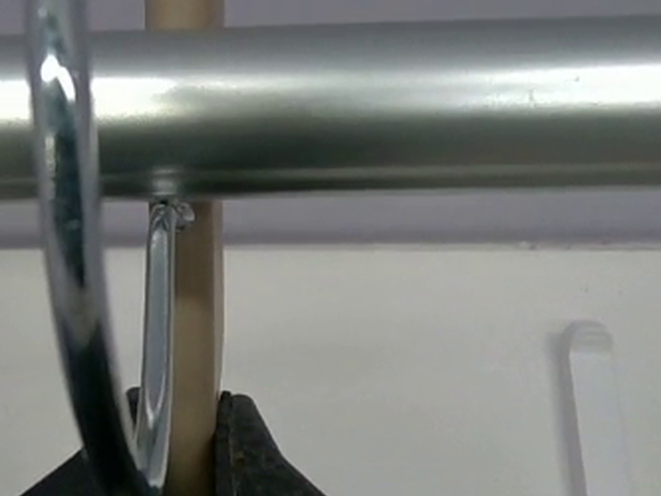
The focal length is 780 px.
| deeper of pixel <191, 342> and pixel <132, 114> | pixel <191, 342> |
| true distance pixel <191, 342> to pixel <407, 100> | 5.1 centimetres |
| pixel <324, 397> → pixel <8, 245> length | 27.8 centimetres |
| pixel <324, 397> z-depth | 54.7 centimetres |
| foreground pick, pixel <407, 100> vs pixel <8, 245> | pixel <407, 100> |
